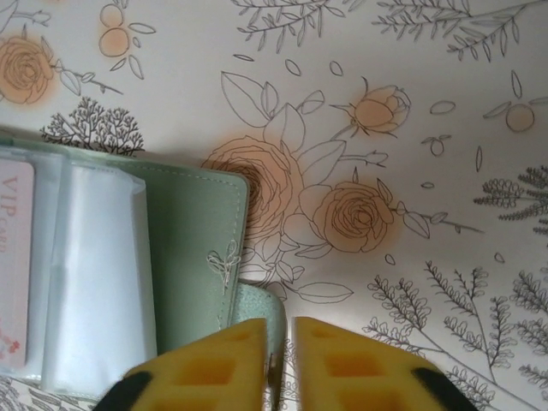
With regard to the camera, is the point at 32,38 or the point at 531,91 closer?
the point at 531,91

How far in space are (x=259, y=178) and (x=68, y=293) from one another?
88 mm

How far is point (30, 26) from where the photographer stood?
0.134 meters

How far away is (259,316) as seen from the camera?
13.0 cm

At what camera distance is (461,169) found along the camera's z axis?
11.7 cm

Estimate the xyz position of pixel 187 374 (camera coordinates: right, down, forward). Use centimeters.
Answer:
(-1.7, 3.3, 6.5)

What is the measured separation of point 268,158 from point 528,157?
0.297ft

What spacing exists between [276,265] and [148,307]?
0.052 meters

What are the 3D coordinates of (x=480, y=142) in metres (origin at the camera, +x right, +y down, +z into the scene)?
(0.071, -0.022, 0.115)

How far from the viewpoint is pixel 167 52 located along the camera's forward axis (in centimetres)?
12.8

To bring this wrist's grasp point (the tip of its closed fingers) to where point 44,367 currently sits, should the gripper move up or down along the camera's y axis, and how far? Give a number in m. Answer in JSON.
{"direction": "down", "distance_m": 0.031}

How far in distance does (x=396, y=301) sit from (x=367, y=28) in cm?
9.9

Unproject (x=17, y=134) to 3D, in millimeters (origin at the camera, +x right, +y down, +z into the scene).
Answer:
(-109, -30, 139)

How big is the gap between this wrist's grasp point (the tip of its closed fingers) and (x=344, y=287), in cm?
4.1

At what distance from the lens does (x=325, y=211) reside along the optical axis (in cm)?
12.4

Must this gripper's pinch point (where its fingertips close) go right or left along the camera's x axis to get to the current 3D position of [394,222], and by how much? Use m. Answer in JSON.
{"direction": "right", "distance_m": 0.042}

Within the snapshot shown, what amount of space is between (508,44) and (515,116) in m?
0.025

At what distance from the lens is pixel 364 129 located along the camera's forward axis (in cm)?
12.0

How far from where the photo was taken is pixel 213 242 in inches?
5.10

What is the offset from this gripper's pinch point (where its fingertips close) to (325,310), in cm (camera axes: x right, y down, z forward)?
(1.8, 0.5, 3.4)

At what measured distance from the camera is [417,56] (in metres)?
0.116

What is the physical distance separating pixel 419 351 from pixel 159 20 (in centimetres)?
16.0

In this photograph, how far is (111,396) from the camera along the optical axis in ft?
0.187
